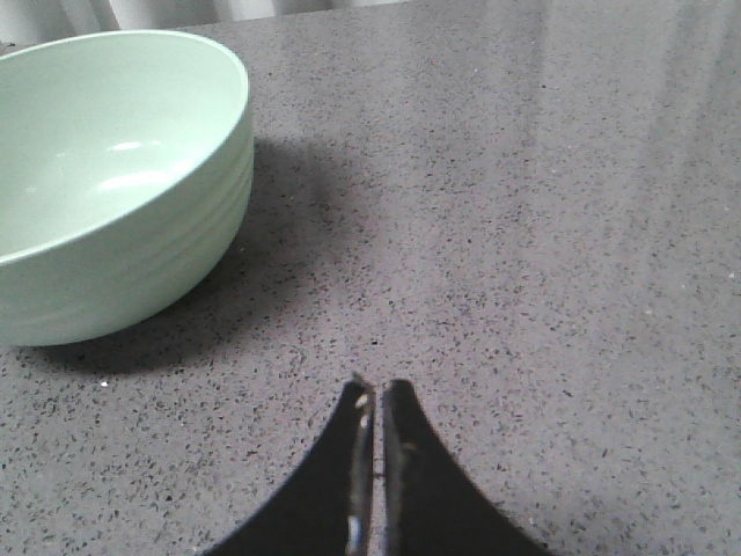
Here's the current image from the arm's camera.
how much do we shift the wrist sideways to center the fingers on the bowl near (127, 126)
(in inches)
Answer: left 5.8 in
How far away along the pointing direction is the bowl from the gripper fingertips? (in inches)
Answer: roughly 10.3 in
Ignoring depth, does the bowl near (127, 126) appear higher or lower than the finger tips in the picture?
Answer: higher
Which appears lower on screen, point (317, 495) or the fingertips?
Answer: point (317, 495)
